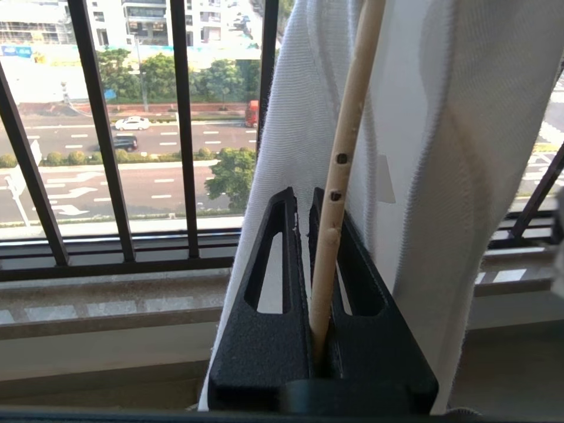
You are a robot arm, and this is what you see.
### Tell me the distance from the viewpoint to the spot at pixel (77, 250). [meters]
0.762

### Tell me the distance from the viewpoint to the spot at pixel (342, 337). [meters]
0.079

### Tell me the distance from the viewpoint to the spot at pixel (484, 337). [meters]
1.029

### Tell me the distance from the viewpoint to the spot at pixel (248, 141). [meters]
0.727

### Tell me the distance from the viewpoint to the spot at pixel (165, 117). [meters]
0.667

